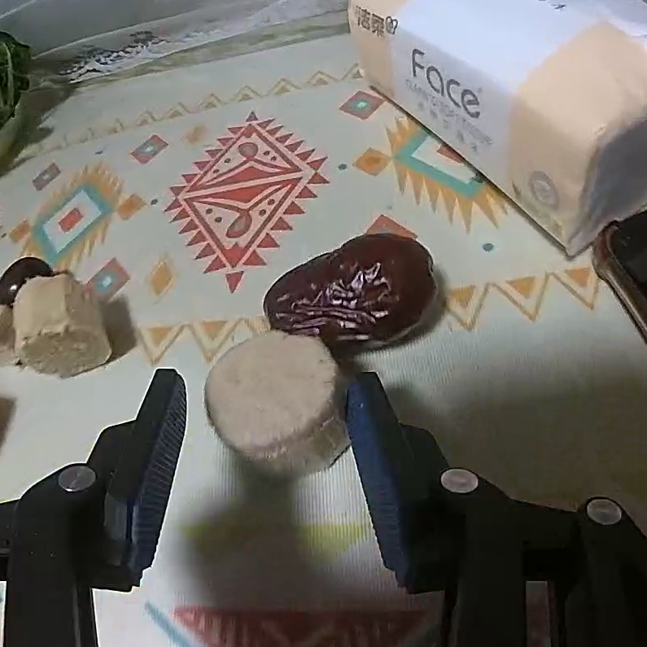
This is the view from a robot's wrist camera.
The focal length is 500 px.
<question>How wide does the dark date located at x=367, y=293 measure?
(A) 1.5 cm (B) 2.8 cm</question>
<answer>(B)</answer>
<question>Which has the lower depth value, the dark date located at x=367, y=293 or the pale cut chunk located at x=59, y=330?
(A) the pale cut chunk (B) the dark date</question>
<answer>(B)</answer>
